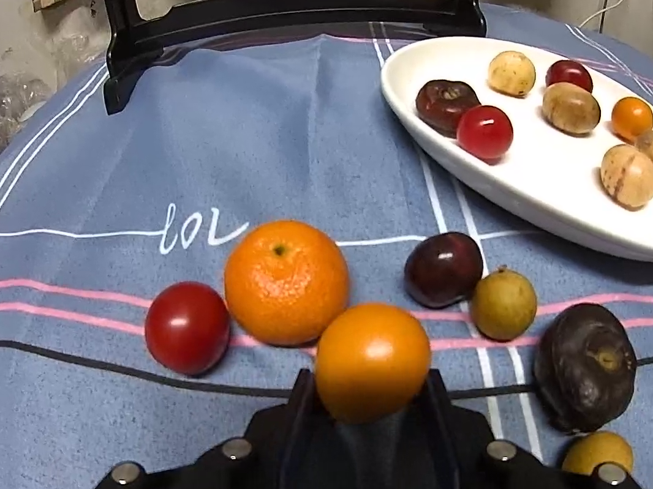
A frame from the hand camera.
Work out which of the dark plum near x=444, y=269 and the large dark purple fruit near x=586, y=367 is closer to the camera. The large dark purple fruit, by the look of it.
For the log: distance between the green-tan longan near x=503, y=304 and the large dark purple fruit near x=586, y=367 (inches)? Somewhere around 1.5 in.
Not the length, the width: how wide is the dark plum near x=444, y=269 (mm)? 31 mm wide.
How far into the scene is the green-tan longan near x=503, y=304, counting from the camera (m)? Somewhere near 0.125 m.
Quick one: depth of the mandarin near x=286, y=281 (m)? 0.117 m, roughly.
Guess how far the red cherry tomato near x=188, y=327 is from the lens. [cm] 11.1 cm from the camera.
